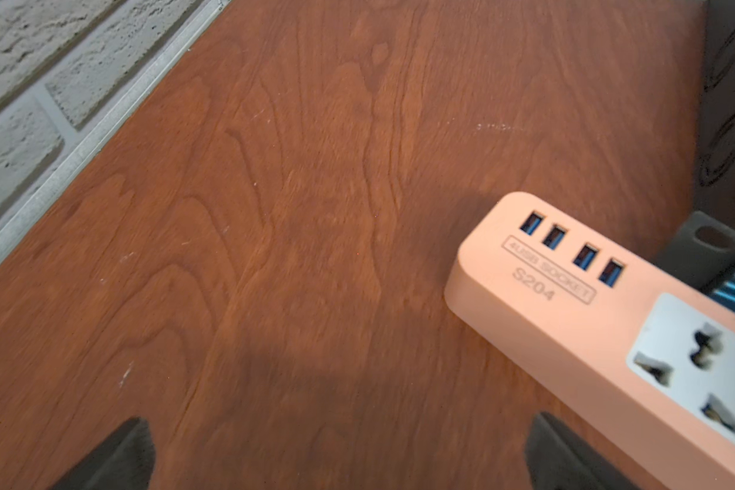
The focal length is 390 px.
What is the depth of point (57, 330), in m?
0.179
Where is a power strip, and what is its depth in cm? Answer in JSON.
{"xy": [698, 392], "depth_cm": 11.9}
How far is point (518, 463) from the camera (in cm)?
13.7
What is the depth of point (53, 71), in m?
0.272
